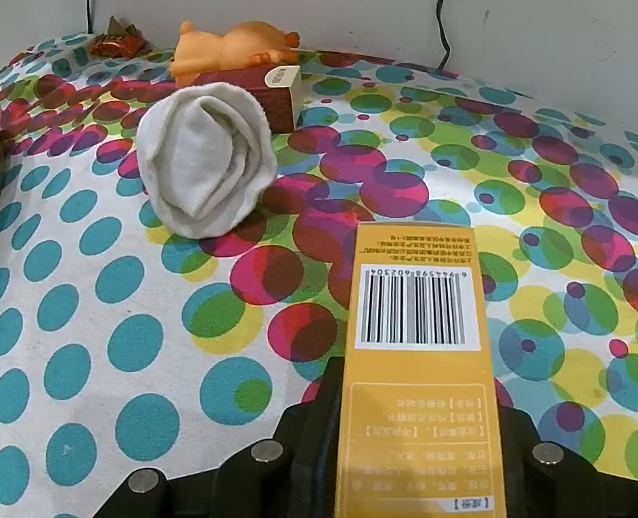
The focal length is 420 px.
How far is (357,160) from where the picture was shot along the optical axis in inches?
7.90

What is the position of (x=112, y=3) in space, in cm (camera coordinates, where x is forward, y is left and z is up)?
(33.1, 22.7, 25.6)

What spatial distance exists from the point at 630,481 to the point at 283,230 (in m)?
0.15

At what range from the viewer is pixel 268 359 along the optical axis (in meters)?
0.14

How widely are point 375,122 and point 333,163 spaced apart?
4.4cm

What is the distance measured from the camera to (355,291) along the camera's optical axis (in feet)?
0.30

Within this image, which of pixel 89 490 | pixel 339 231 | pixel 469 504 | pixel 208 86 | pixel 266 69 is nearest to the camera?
pixel 469 504

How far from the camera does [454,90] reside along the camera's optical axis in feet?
0.80

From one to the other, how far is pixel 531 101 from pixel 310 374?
0.23 meters

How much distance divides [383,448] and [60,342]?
144 millimetres

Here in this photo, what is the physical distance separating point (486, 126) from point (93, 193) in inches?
8.82

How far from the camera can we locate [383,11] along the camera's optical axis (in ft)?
0.81

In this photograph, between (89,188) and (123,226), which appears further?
(89,188)

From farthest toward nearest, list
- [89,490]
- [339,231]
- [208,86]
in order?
1. [339,231]
2. [208,86]
3. [89,490]

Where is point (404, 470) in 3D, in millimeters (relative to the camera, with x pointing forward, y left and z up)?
(64, -13, -36)

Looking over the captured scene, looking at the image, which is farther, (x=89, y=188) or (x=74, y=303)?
(x=89, y=188)

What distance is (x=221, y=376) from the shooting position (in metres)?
0.13

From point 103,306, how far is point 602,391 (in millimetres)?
193

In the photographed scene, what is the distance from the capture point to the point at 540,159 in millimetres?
195

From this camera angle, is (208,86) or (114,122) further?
(114,122)

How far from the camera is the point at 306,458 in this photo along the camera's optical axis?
75 mm

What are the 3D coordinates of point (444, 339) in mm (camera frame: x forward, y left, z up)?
(79, -25, -16)

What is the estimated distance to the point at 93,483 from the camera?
4.34 inches
